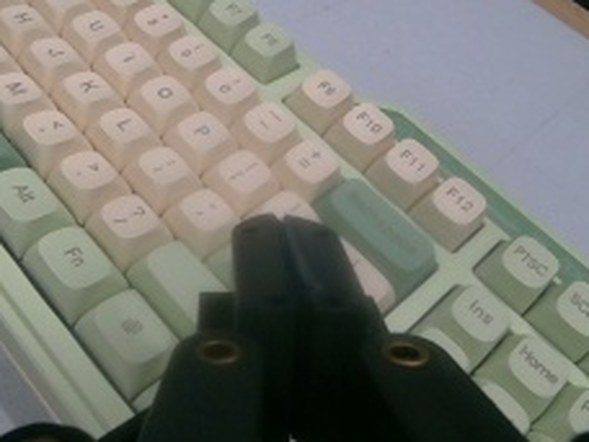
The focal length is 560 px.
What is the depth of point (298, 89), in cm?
18.9
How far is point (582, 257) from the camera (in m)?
0.180
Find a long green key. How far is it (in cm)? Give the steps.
Location: (375, 236)
Opposite edges: (335, 187), (423, 278)
Size in pixels = sqrt((423 - 335)^2 + (278 - 187)^2) = 127 px
Actual size ≈ 3.6 cm
Depth = focal length * actual size / size in pixels = 560 * 3.6 / 127 = 15.9 cm
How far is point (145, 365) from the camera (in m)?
0.128
